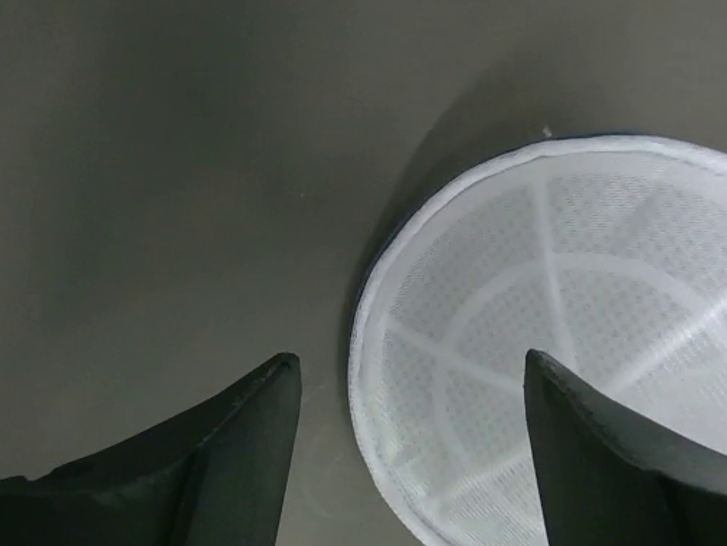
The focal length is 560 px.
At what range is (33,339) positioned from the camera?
0.565 feet

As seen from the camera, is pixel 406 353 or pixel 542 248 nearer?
pixel 542 248

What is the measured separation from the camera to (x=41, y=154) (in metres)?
0.162

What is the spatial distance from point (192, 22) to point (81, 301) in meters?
0.088

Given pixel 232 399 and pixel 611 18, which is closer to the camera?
pixel 232 399

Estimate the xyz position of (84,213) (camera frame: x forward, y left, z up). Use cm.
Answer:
(16.8, 8.0, 1.7)

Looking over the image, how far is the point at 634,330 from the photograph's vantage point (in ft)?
0.528

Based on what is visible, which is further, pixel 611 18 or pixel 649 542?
pixel 611 18

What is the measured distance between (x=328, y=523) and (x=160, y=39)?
17.8 centimetres

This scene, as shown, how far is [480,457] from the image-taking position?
0.185 m

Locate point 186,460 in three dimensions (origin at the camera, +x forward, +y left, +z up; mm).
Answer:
(80, 25, -26)

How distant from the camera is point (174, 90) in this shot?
167 millimetres

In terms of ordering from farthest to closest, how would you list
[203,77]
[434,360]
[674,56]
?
[674,56]
[434,360]
[203,77]

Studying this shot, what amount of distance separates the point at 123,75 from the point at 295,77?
0.048m

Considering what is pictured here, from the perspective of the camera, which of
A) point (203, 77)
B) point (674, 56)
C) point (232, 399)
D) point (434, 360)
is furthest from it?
point (674, 56)

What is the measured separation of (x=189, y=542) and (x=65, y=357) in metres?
0.118

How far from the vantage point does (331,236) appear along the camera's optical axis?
0.627 feet

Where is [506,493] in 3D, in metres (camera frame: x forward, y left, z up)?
(0.182, -0.048, -0.074)

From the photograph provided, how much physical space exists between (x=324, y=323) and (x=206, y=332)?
3.9 centimetres

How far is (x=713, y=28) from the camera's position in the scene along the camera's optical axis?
0.215 metres

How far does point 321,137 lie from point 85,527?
5.67 inches

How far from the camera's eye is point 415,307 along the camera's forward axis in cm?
19.4

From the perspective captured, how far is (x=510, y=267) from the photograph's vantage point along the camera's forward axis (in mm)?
178
